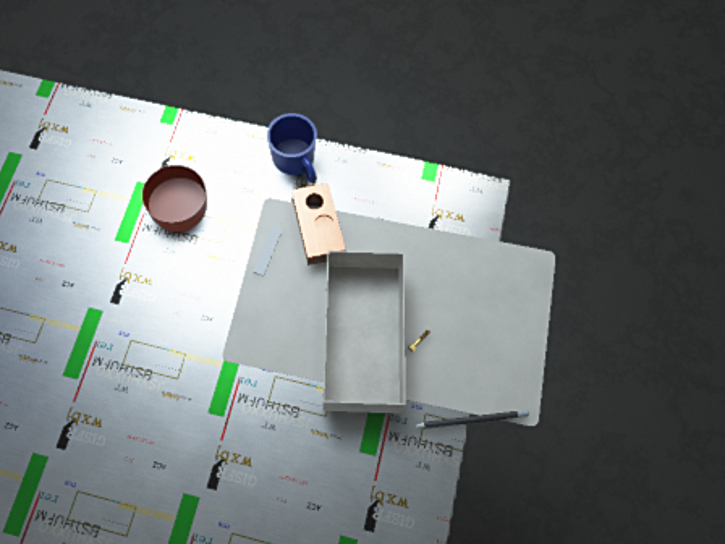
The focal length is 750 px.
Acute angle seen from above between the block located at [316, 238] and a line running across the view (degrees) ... 76
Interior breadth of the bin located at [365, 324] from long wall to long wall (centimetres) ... 9.9
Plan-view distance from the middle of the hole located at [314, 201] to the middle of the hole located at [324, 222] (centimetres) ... 3.6
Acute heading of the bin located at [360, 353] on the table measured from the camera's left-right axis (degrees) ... 89
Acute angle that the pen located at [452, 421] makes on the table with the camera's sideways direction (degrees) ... 8
